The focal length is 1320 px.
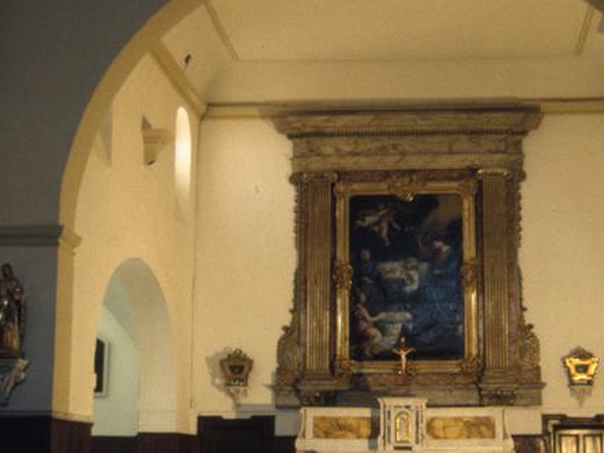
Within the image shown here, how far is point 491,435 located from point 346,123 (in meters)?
5.14

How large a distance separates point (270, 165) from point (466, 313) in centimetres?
368

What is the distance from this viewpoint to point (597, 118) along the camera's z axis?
19.5m

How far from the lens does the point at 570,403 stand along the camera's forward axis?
18816 mm

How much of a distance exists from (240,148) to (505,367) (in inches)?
202

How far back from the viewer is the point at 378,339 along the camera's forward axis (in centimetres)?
1916

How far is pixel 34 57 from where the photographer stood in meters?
11.5

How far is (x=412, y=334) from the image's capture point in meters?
19.1

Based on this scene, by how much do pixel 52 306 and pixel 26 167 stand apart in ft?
3.98

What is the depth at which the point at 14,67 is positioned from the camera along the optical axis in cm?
1145

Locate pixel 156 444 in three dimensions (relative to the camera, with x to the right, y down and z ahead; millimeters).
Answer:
(-1978, 2953, 17998)

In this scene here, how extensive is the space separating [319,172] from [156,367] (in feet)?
12.4

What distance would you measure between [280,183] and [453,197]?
260 centimetres

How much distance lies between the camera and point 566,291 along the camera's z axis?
63.1 feet

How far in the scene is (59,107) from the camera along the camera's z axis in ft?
37.3

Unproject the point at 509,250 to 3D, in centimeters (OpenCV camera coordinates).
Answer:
(304, 35, 1924)

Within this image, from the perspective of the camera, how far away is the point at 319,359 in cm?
1906

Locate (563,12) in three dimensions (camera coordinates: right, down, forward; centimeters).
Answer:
(355, -290, 1782)
